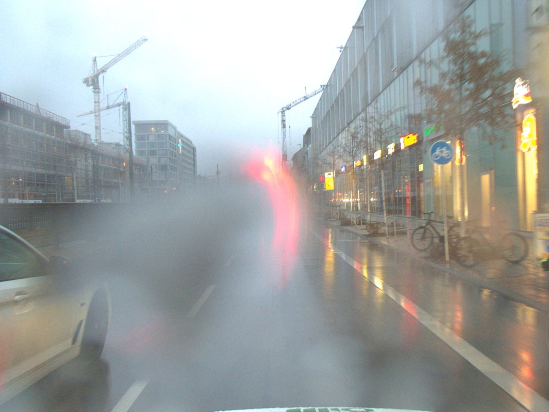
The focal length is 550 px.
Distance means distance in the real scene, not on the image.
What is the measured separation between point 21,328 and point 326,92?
3918 cm

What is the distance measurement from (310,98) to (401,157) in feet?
94.4

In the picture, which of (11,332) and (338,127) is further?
(338,127)

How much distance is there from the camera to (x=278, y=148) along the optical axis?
4238 cm

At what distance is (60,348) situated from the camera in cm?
455

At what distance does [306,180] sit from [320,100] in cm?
591

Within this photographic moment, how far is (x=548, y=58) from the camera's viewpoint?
889cm

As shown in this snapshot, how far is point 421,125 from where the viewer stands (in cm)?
1380

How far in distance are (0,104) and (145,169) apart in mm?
30274

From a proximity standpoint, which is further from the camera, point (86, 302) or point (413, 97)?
point (413, 97)

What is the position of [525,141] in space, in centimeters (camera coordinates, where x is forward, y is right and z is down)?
(914, 422, -103)

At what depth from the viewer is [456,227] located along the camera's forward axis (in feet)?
44.8

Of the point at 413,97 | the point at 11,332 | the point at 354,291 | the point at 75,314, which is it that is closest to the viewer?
the point at 11,332

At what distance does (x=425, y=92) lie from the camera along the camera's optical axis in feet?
44.9

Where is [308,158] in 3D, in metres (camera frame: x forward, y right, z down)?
(42.46, 2.64, -3.44)

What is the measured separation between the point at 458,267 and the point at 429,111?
3772 mm

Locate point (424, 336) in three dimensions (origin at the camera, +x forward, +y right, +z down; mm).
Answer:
(13555, 3722, 3081)

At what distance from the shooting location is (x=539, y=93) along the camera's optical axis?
8917 mm

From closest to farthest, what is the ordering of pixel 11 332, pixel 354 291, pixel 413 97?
1. pixel 11 332
2. pixel 413 97
3. pixel 354 291

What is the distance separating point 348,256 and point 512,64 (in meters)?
33.6

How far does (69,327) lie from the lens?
4.81 m

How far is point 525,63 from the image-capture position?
9.03m

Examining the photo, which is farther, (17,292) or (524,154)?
(524,154)
